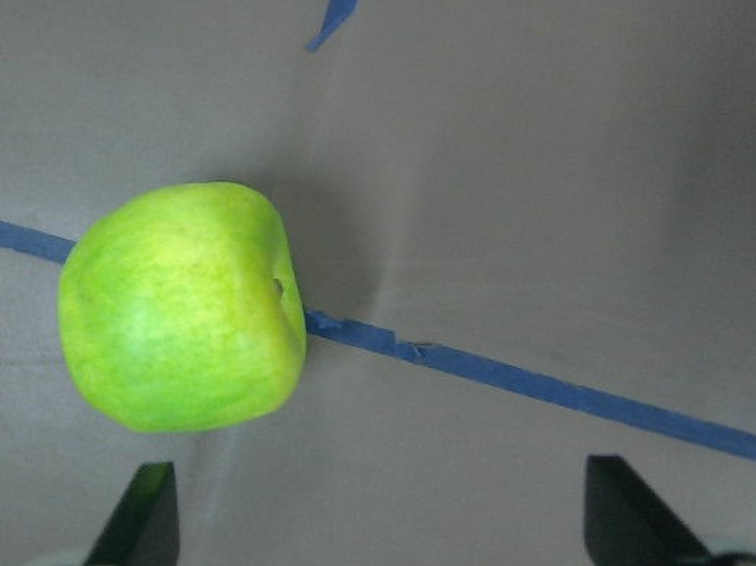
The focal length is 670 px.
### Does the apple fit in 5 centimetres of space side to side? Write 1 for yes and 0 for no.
0

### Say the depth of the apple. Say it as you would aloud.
eighteen centimetres

